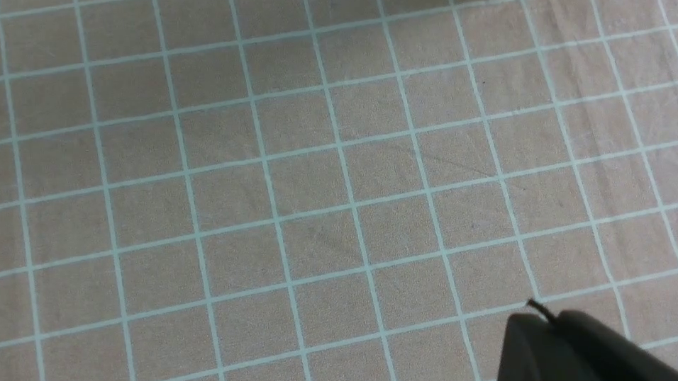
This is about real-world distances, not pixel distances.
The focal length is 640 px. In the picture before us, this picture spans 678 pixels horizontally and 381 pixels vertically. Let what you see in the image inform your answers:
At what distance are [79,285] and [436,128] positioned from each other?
0.236m

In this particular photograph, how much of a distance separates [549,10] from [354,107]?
0.150 metres

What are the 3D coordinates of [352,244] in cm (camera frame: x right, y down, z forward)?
(0.8, 3.3, 38.4)

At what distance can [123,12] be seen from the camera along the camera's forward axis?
405 mm

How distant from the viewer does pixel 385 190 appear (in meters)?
0.395

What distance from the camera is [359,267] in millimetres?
381

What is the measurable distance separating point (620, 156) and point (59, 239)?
13.69 inches

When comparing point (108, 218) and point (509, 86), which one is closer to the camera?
point (108, 218)

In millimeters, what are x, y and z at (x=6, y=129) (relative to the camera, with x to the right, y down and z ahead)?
(-201, -37, 377)

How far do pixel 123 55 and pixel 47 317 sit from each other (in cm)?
16.6

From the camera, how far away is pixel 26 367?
34.5 cm

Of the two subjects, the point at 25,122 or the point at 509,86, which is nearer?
the point at 25,122

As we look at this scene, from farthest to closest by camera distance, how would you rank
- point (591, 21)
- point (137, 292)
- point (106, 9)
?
point (591, 21) → point (106, 9) → point (137, 292)

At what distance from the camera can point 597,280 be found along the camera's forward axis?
396mm

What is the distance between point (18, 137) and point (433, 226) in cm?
25.6

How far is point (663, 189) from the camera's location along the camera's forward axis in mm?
417

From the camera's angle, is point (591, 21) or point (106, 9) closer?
point (106, 9)

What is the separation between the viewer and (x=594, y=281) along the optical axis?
0.396 metres

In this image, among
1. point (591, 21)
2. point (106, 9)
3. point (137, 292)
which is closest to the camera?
point (137, 292)

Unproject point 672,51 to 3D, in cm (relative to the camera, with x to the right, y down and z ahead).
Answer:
(22.0, -9.2, 44.3)

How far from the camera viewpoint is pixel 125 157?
1.251 ft

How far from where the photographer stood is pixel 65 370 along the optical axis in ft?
1.140

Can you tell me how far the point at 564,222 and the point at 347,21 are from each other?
7.34 inches
